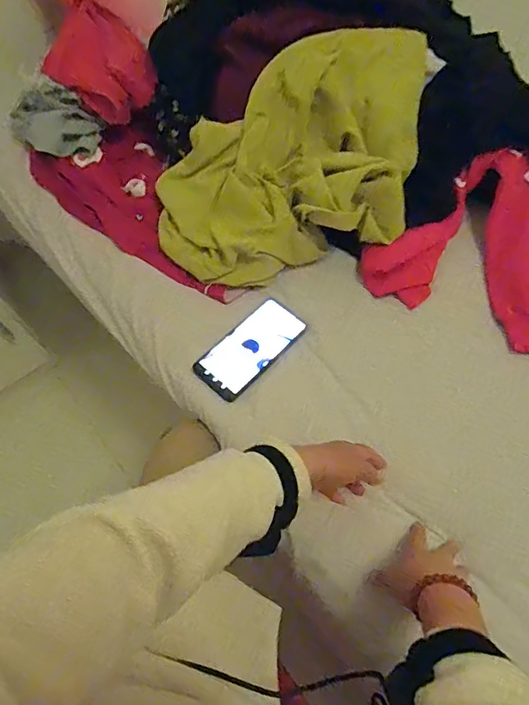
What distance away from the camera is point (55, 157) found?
76.1 centimetres

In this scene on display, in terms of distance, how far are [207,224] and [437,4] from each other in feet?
1.846

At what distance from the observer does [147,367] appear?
696 mm

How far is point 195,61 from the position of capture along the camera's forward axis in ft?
2.347

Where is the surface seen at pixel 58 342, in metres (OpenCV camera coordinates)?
(-0.514, -0.024, 1.210)

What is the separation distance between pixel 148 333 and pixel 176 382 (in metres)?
0.093

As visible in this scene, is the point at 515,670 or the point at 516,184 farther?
the point at 516,184

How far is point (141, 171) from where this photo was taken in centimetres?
80.4

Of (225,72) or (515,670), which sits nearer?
(515,670)

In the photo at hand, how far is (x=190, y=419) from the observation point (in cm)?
64.7

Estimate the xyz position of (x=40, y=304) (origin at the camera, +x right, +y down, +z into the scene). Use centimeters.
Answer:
(-54.4, -11.7, 117.7)

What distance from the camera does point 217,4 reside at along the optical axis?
0.719 m

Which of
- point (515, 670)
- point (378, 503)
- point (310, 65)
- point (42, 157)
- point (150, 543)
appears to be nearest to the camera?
point (150, 543)

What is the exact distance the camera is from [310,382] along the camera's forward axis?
0.676 m

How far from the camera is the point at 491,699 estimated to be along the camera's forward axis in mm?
333

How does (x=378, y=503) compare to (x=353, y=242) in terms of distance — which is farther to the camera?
(x=353, y=242)

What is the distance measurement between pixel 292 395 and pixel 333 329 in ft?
0.381

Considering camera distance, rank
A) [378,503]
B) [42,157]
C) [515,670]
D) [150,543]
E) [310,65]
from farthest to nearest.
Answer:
[42,157], [310,65], [378,503], [515,670], [150,543]

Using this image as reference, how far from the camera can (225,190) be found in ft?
2.272

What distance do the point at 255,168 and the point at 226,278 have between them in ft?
0.519

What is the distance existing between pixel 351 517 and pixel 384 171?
45.6 centimetres

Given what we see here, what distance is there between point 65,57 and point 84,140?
130 mm

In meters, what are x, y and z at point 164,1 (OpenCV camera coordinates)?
(-0.163, -0.570, 0.786)
